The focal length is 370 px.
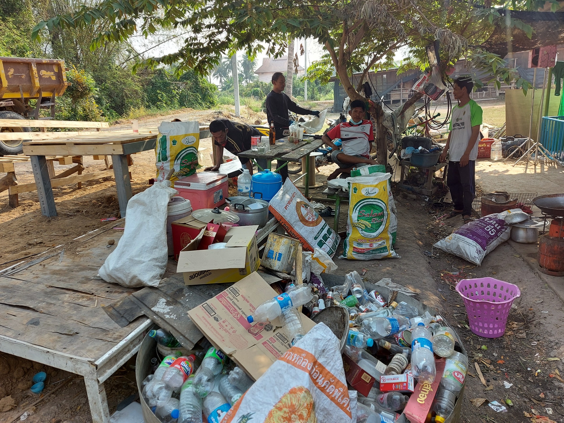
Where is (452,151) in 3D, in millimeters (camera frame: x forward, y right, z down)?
(5355, 2442, -854)

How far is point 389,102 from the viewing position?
21516 mm

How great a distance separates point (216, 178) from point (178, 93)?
22.4 m

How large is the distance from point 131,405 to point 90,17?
3634 millimetres

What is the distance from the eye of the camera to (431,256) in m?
4.56

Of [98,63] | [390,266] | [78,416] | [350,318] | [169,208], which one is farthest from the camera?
[98,63]

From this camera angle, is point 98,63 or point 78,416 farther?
point 98,63

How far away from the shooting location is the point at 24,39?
1670cm

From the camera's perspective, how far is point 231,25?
542 centimetres

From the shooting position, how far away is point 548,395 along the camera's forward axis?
8.07ft

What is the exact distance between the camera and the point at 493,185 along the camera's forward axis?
7234 mm

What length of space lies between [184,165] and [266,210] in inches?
46.7

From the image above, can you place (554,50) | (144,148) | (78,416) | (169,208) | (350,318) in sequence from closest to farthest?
(78,416) < (350,318) < (169,208) < (144,148) < (554,50)

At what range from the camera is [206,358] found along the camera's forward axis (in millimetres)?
2203

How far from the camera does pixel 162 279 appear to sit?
9.07 feet

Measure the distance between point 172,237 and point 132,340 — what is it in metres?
1.17

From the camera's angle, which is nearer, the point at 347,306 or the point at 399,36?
the point at 347,306

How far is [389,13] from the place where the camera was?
15.8ft

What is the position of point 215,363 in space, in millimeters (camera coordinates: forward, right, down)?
(2188, -392, 889)

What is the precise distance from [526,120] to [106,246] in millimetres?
11695

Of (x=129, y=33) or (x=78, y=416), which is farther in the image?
(x=129, y=33)

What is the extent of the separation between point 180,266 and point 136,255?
0.43 metres

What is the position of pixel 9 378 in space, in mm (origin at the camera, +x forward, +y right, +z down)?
(2502, -1821, 1114)
